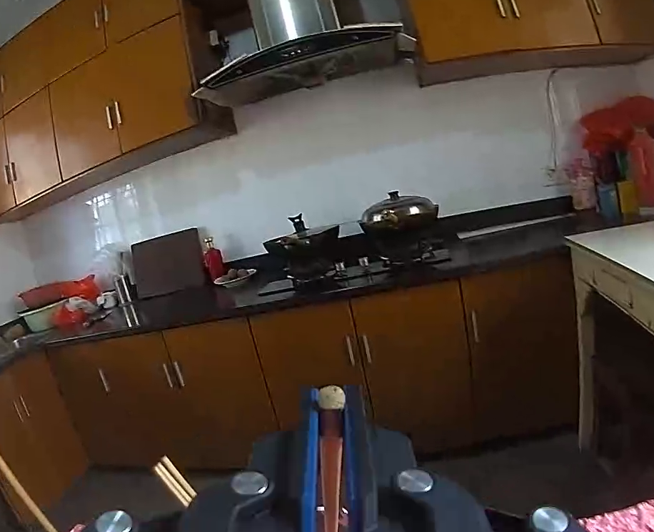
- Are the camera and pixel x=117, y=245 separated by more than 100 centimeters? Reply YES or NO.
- YES
